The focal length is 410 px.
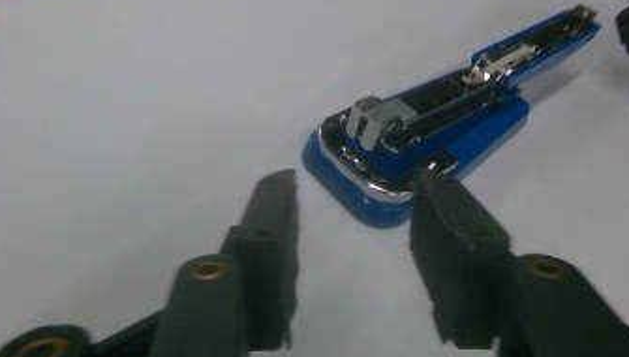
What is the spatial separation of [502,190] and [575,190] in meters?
0.042

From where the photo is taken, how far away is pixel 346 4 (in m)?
0.297

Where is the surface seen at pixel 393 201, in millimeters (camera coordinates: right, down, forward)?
(32, 10, 166)

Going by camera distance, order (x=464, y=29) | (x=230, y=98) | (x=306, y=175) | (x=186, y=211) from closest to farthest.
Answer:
1. (x=186, y=211)
2. (x=306, y=175)
3. (x=230, y=98)
4. (x=464, y=29)

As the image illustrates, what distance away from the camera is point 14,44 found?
210mm

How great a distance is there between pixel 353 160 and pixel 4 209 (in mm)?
134

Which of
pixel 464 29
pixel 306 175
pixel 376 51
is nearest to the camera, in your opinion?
pixel 306 175

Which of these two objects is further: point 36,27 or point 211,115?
point 36,27

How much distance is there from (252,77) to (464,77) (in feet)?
0.362

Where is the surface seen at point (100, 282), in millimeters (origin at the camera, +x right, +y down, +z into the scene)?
(-73, 35, 138)

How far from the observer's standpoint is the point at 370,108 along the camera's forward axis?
0.524ft

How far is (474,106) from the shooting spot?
7.85 inches

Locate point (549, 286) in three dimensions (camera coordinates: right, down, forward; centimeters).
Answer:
(3.8, 1.7, 6.5)

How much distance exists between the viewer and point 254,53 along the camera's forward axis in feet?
0.783

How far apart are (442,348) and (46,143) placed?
0.178 meters

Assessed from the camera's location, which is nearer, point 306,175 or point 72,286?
point 72,286

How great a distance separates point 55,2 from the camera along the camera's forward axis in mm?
239

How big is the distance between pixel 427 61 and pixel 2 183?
9.22 inches

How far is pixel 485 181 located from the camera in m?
0.199

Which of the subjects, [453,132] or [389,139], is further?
[453,132]

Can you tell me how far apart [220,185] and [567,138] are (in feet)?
0.642

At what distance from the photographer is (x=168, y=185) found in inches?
6.62

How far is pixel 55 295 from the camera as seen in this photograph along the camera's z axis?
0.133 meters
